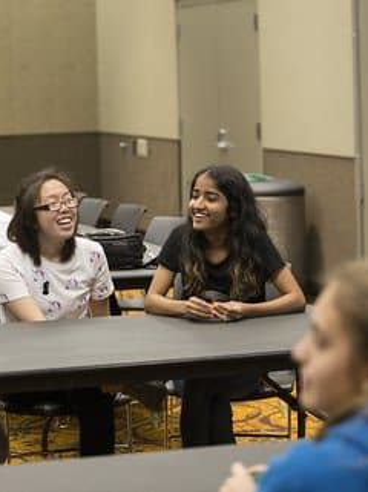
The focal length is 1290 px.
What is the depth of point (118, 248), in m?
6.105
